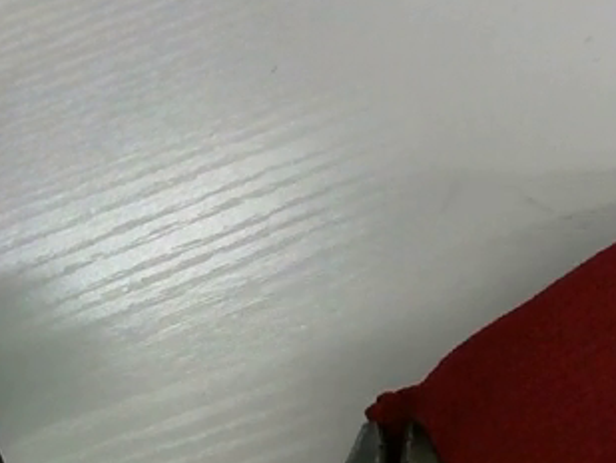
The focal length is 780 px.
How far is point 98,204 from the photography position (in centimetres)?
20.6

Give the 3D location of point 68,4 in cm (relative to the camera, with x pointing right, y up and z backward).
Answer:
(-5.9, 5.6, -21.0)

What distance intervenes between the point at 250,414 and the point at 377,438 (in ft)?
0.25

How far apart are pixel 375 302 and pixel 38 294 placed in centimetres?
8.5

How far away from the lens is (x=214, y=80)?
0.21 meters

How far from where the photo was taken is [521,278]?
20.3 centimetres

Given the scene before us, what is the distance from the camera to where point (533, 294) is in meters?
0.20

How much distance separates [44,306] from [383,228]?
88mm

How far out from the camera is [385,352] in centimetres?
20.1

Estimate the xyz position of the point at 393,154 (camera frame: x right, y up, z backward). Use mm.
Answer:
(23, 20, -206)

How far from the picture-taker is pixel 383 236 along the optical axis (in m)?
0.20

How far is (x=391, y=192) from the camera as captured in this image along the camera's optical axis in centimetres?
20.6

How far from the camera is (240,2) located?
209mm

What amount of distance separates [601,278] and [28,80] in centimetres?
15.6

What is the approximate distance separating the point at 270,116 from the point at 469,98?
53 mm

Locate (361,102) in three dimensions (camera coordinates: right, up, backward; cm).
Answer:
(1.5, 3.3, -20.7)

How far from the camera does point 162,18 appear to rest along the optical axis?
0.21 metres

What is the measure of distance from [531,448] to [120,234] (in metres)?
0.12
